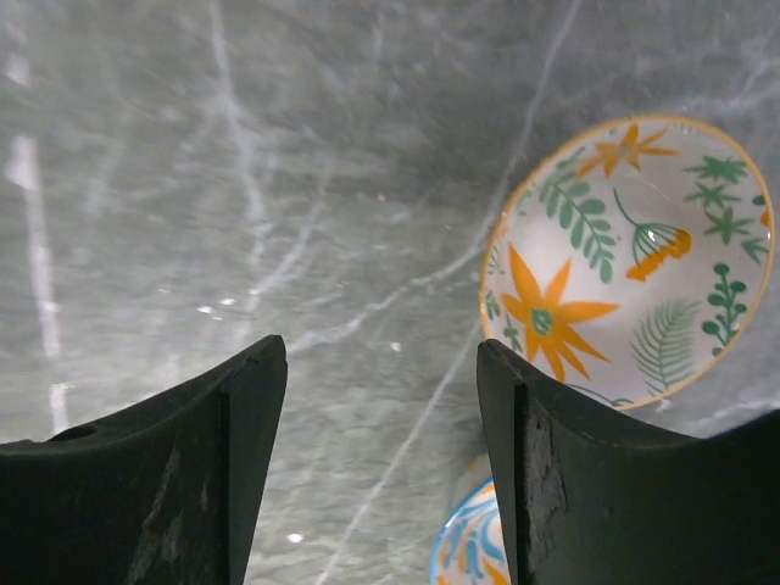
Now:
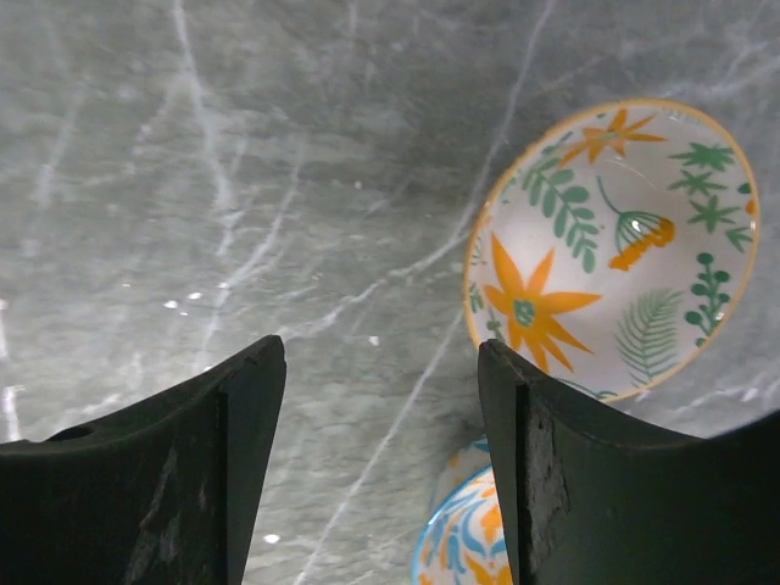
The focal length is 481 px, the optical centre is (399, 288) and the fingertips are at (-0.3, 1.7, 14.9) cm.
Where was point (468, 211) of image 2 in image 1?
[487, 222]
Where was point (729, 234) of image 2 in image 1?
[745, 245]
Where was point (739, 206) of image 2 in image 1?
[754, 218]
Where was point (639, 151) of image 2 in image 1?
[653, 165]
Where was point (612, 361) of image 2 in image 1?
[629, 369]
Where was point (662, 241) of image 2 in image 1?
[678, 252]
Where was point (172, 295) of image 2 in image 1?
[206, 301]
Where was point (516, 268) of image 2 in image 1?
[534, 278]
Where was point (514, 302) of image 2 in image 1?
[532, 311]
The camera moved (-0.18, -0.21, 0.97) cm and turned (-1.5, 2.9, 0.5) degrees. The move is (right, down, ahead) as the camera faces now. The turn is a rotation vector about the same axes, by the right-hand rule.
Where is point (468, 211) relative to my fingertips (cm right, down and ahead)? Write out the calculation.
Same point in image 1: (487, 222)
Lens distortion: small
Corrected for the turn = (487, 222) rotated by (1.5, -2.9, -0.5) degrees = (462, 209)
Disparity in x = 462 − 468 = -6 px, too small to triangulate
Estimated depth ≈ 22.4 cm
Right of the camera = (x − centre x) × depth ÷ focal length = (468 − 399) × 22.4 ÷ 481 = 3.2 cm
Down from the camera = (y − centre y) × depth ÷ focal length = (211 − 288) × 22.4 ÷ 481 = -3.6 cm
Offset = (right, down, depth) − fingertips = (3.2, -3.6, 22.4) − (-0.3, 1.7, 14.9) = (3.5, -5.3, 7.5) cm
If I closed now, would that point be between the fingertips? no
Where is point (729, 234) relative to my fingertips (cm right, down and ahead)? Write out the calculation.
Same point in image 1: (745, 245)
Lens distortion: small
Corrected for the turn = (745, 245) rotated by (1.5, -2.9, -0.5) degrees = (710, 231)
Disparity in x = 710 − 729 = -19 px
Pixels from centre = 710 − 399 = 311 px
Depth = (focal length × move right − pixels from centre × move ahead) ÷ disparity = (481 × (-0.18) − 311 × 0.97) ÷ (-19) = (-86.58 − 301.67) ÷ (-19) = -388.25 ÷ (-19) = 20.4 cm
Right of the camera ≈ 14.2 cm
Down from the camera ≈ -2.4 cm
Offset = (right, down, depth) − fingertips = (14.2, -2.4, 20.4) − (-0.3, 1.7, 14.9) = (14.5, -4.1, 5.5) cm
If I closed now, would that point be between the fingertips? no
